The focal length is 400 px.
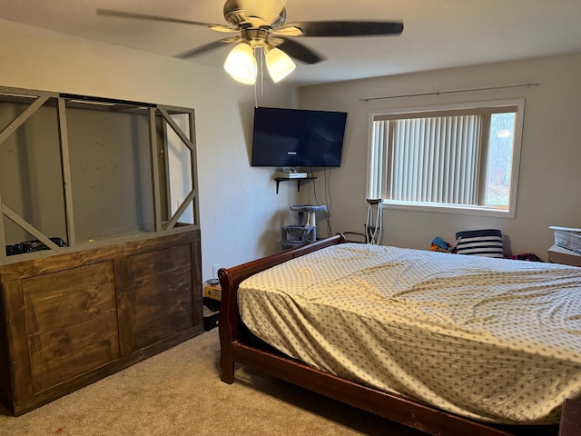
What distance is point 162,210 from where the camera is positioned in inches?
138

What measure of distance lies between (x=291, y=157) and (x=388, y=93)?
125cm

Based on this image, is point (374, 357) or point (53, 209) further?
point (53, 209)

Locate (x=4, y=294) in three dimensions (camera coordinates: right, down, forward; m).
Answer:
(-1.53, 0.41, 2.12)

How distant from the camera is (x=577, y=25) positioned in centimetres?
261

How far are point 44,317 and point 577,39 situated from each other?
13.4 ft

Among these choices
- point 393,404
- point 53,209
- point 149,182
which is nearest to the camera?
point 393,404

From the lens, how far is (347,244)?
11.1 feet

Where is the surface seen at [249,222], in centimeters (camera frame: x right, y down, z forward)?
(-46, 6, 438)

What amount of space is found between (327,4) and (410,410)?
7.06 feet

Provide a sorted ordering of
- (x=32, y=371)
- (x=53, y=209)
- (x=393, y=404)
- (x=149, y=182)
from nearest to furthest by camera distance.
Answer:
(x=393, y=404) → (x=32, y=371) → (x=53, y=209) → (x=149, y=182)

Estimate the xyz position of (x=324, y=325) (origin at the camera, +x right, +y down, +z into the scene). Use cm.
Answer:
(18, 57, 210)

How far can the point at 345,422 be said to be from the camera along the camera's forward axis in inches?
86.4

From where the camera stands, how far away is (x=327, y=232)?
499 centimetres

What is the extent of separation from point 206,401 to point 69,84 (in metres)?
2.31

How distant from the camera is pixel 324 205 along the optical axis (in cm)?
484

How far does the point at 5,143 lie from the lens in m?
2.51

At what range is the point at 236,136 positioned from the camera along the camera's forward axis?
161 inches

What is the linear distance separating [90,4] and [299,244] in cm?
284

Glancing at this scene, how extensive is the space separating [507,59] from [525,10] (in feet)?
4.40

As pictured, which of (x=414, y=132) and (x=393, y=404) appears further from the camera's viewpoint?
(x=414, y=132)

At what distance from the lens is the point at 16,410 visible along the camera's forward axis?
2227 mm

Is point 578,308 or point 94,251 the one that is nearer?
point 578,308
